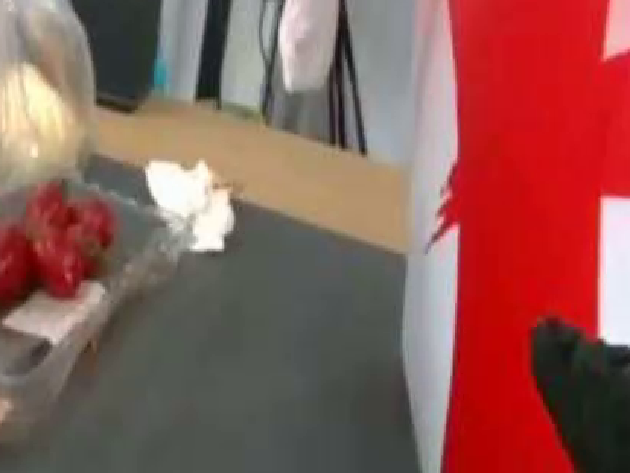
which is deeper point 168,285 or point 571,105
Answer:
point 168,285
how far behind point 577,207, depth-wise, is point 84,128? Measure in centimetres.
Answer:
35.1 cm
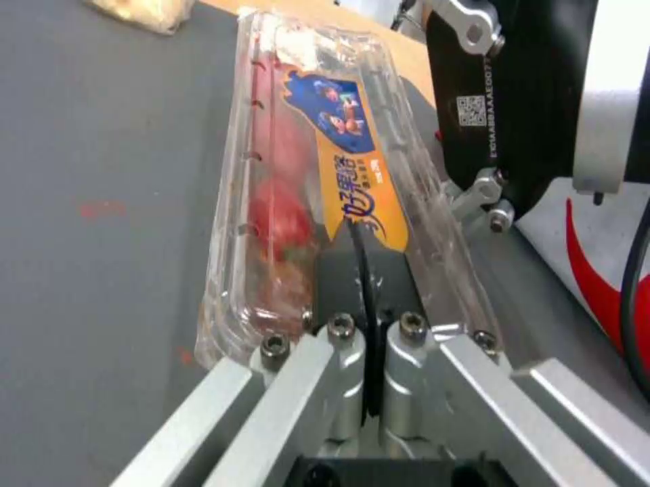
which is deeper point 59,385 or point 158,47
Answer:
point 158,47
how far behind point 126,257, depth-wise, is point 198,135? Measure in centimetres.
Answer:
6.3 cm
